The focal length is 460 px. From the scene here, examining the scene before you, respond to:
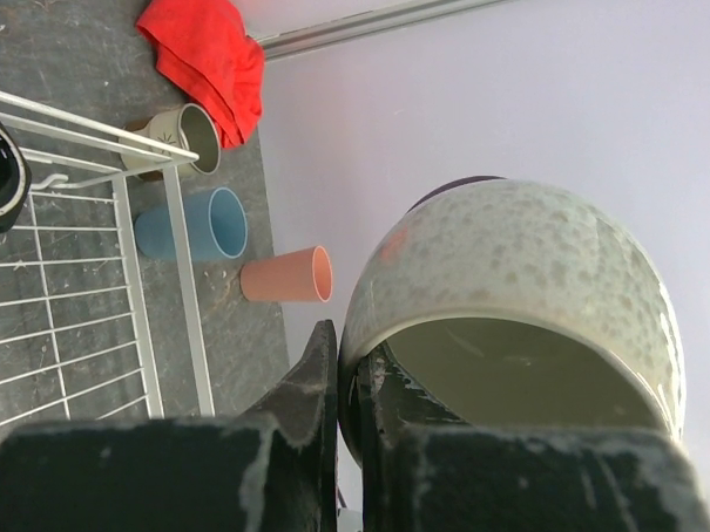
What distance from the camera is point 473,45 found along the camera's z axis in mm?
783

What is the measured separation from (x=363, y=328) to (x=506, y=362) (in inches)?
2.56

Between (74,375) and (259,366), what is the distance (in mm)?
358

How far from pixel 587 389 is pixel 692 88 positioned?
782mm

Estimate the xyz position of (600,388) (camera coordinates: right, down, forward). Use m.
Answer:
(0.070, 0.035, 0.130)

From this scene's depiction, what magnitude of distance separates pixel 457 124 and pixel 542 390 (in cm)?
72.8

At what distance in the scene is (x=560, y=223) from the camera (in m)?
0.111

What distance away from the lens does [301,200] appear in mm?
894

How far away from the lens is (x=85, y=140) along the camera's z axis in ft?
1.053

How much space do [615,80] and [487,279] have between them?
79.2 centimetres

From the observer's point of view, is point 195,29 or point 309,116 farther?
point 309,116

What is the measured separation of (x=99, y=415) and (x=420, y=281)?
43.3cm

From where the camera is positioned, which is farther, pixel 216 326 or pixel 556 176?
pixel 556 176

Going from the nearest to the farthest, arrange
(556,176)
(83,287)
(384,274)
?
(384,274)
(83,287)
(556,176)

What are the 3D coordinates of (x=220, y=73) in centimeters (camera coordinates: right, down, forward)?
(-18.5, -26.4, 62.6)

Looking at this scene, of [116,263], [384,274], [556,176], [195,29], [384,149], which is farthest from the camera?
[384,149]

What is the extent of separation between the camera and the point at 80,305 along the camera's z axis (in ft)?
1.393

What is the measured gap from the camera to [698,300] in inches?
28.34

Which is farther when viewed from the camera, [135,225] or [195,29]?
[195,29]

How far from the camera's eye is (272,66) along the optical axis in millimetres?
884

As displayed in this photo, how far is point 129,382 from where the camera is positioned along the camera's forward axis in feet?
1.546

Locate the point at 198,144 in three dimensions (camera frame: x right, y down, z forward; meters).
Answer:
(-0.181, -0.141, 0.530)

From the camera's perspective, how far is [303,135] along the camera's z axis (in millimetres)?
880
